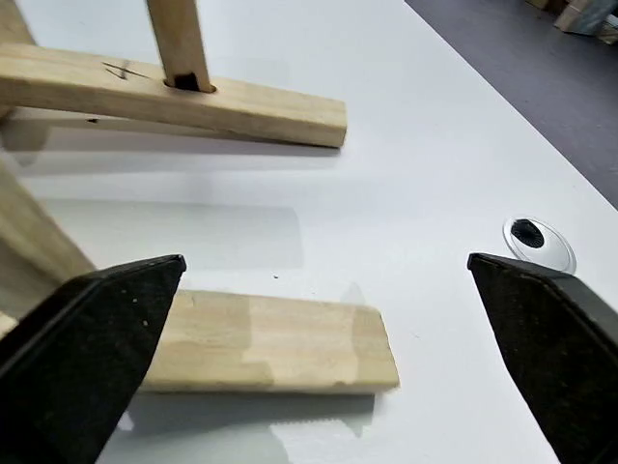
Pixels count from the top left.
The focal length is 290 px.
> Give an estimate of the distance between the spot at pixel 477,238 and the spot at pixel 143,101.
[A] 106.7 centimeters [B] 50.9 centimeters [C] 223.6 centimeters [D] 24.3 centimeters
[D] 24.3 centimeters
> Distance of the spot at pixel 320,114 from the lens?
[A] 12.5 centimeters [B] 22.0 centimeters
[B] 22.0 centimeters
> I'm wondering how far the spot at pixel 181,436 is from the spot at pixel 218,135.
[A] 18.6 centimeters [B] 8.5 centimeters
[A] 18.6 centimeters
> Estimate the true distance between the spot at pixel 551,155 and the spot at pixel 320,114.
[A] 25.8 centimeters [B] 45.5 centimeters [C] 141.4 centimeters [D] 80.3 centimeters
[A] 25.8 centimeters
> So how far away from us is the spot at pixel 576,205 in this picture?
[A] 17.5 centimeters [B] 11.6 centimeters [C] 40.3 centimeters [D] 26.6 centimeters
[D] 26.6 centimeters
